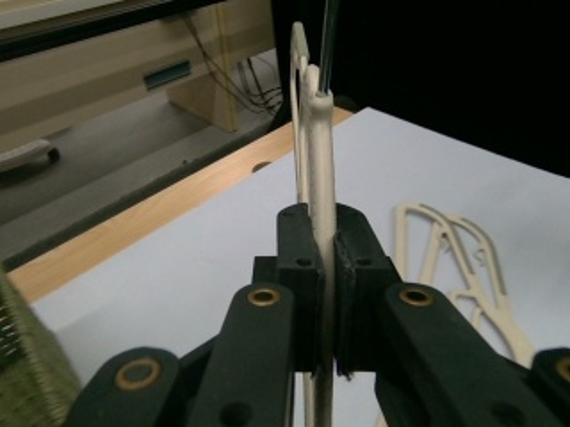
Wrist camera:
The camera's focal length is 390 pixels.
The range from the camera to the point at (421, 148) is 624 millimeters.
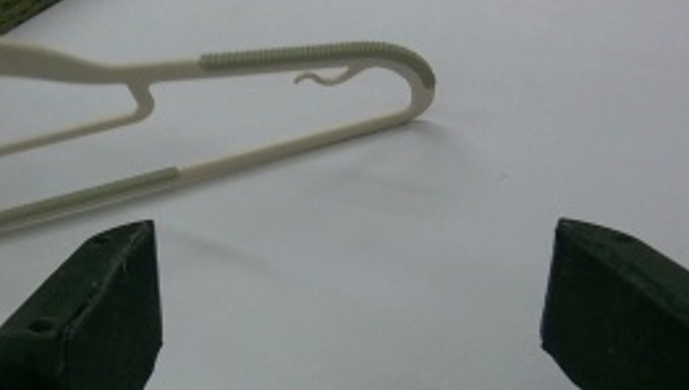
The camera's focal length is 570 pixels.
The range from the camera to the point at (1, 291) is 241 millimeters.
